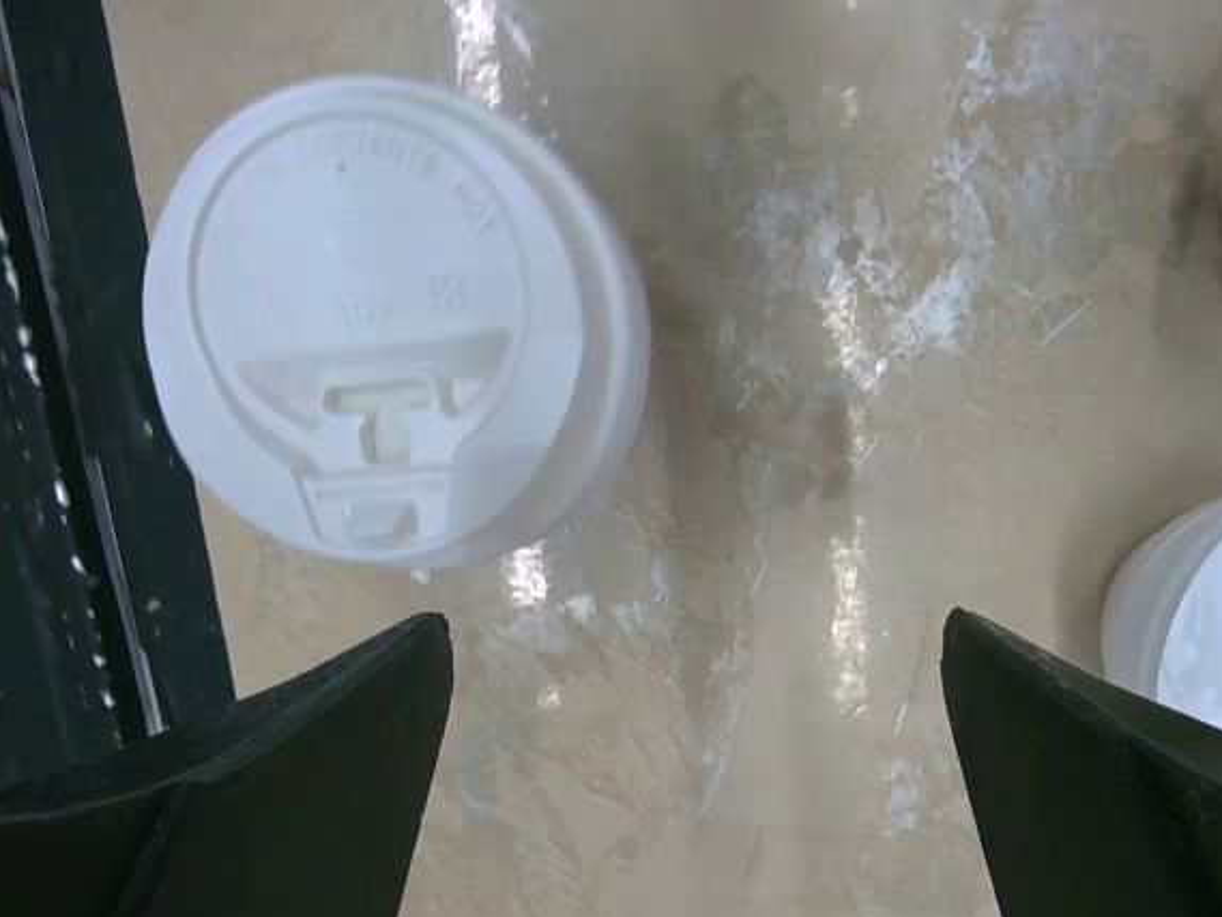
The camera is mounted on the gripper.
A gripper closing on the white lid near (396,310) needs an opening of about 8.7 cm.
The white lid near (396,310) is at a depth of 14.1 cm.
